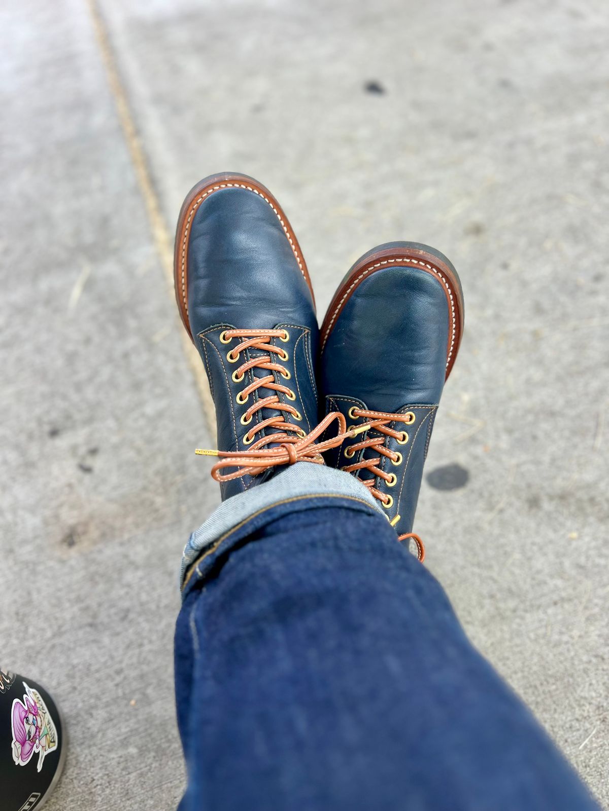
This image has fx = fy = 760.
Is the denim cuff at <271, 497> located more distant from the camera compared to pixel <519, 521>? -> No
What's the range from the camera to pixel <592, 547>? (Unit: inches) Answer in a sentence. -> From where the picture was taken, pixel <592, 547> is about 34.2 in away.
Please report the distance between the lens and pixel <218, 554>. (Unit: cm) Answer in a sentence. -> Pixel <218, 554> appears at a camera distance of 62.1 cm.
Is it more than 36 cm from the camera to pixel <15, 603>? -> Yes
